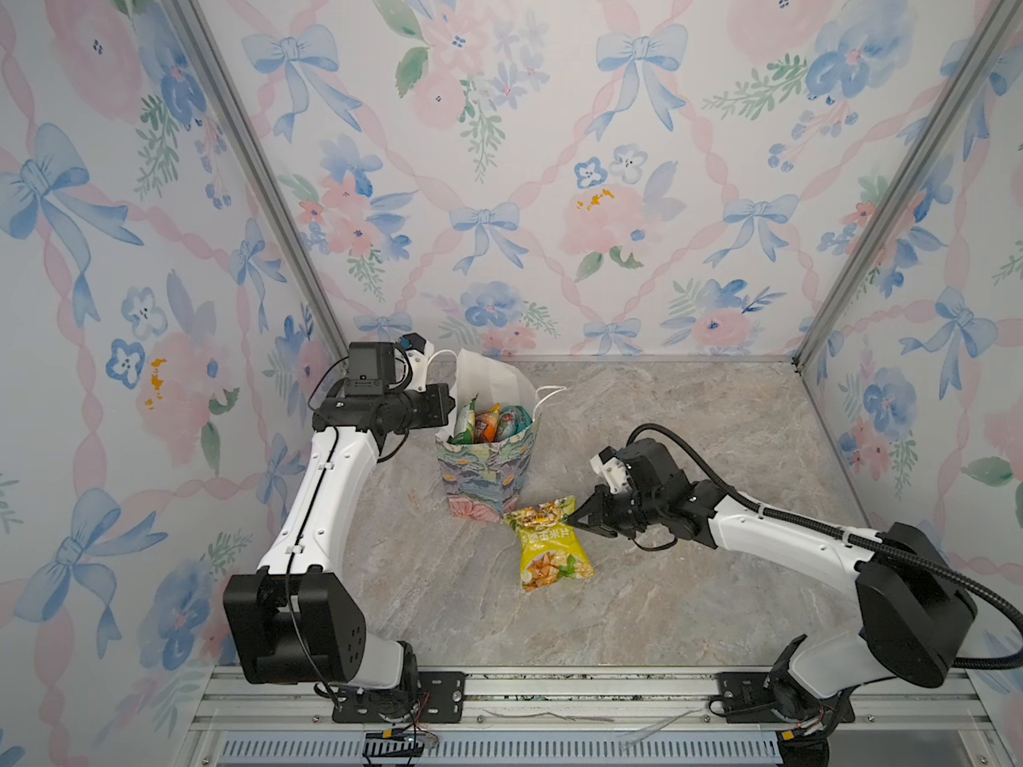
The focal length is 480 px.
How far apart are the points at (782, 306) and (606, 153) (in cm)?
57.1
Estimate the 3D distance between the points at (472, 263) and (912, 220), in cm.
87.2
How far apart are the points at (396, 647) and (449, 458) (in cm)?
28.1
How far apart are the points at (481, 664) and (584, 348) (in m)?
0.77
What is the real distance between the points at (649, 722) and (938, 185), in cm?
103.5
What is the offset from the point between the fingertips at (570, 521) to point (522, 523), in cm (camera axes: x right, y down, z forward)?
-8.1, 0.2, -0.5
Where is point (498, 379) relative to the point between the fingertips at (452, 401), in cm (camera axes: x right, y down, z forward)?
7.4, -4.1, 5.5
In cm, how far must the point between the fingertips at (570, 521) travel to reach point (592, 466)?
10.3
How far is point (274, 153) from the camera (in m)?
0.88
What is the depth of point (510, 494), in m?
0.89
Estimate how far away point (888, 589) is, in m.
0.43
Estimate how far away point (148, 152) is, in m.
0.64
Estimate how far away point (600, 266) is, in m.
1.07
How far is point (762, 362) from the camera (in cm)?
124.1
